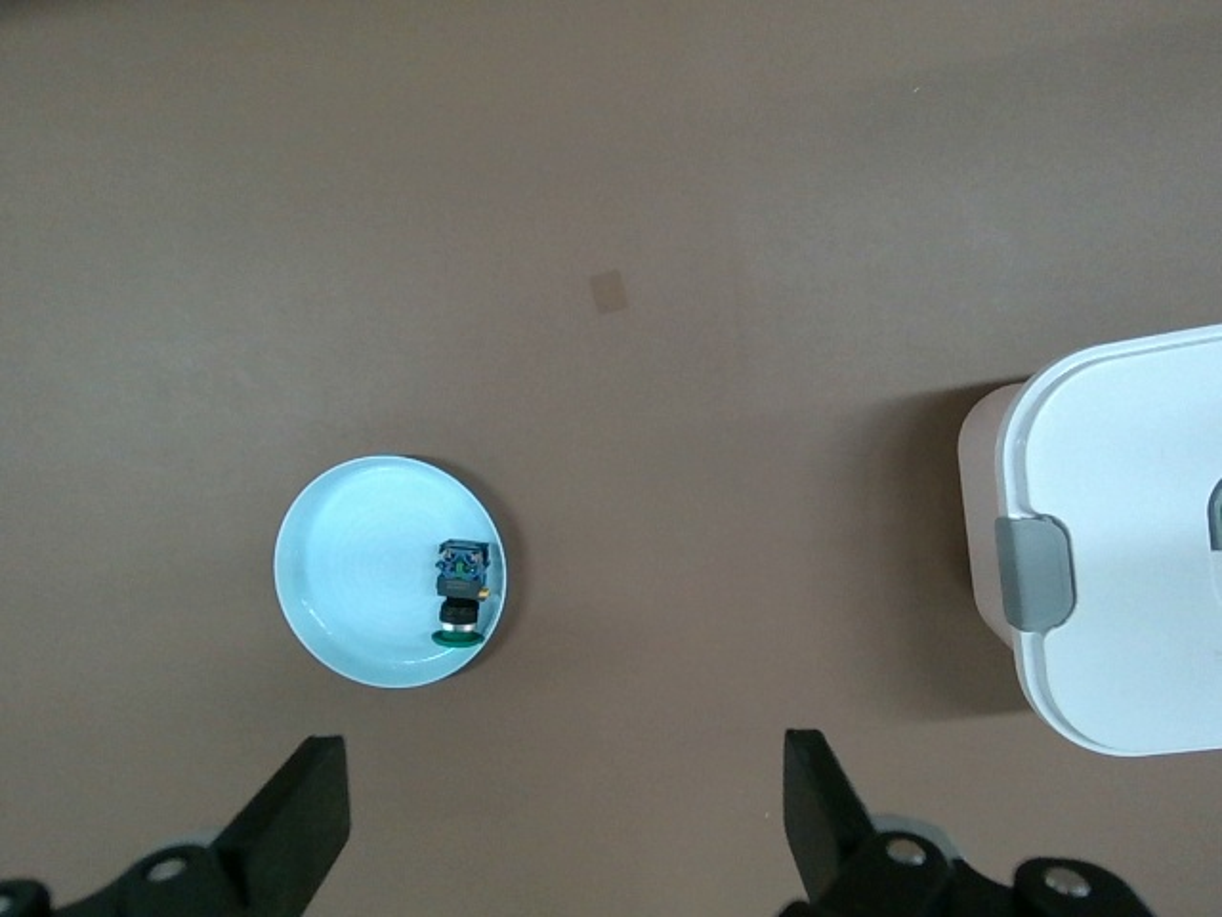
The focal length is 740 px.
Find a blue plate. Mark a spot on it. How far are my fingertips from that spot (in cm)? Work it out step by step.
Where the fingertips would meet: pixel (570, 746), depth ≈ 16.4 cm
Blue plate: pixel (363, 533), depth ≈ 58.6 cm
Forward = object depth − fingertip depth = 58.6 − 16.4 = 42.2 cm
Right of the fingertips ≈ -19.1 cm
Down from the fingertips ≈ -0.9 cm
Total distance = √(forward² + right² + down²) = √(42.2² + (-19.1)² + (-0.9)²) = 46.3 cm
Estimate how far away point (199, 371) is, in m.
0.58
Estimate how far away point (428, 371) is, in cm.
57.4
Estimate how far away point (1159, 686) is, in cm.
40.7
